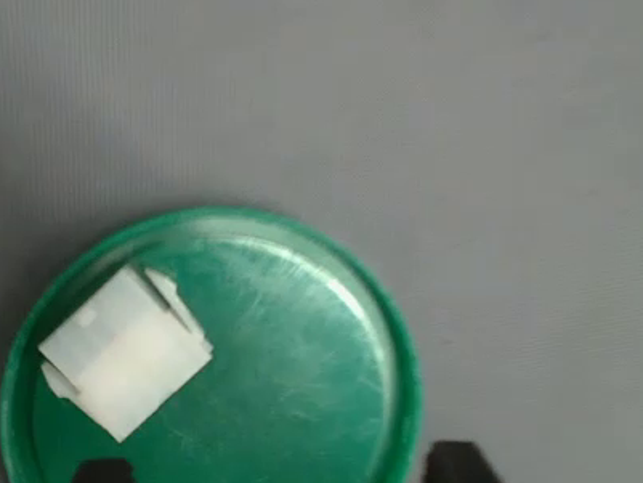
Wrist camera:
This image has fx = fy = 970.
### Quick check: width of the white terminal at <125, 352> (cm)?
2.8

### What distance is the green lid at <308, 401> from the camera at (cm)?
20.4

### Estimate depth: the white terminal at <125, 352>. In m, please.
0.187

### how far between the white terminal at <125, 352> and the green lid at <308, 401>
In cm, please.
4.2

